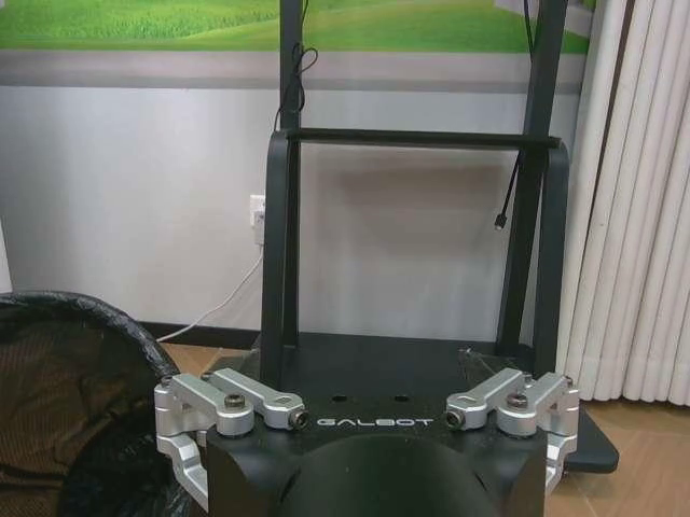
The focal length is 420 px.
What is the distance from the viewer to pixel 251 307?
115.4 centimetres

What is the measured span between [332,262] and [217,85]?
20.43 inches

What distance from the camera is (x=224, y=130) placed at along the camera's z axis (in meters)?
1.044

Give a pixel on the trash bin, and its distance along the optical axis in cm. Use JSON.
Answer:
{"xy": [65, 389], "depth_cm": 29.4}

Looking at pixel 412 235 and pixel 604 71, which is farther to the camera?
pixel 412 235

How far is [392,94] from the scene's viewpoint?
984mm

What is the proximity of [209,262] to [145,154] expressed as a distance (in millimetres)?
321

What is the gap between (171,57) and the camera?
101.3 centimetres

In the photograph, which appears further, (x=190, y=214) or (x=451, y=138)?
(x=190, y=214)

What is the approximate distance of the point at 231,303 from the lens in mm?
1157

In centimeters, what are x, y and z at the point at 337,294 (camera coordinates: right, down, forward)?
(-0.6, 8.7, 111.7)

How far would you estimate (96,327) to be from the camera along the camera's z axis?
0.269 m

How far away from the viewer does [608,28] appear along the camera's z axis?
2.605 ft

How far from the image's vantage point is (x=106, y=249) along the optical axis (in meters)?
1.158

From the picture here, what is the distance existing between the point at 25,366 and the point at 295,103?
72.2 centimetres

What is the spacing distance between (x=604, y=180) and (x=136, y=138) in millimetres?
1091

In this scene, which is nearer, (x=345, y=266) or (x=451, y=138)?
(x=451, y=138)

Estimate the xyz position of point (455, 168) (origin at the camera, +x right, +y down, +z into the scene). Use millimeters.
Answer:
(276, -224, 1009)
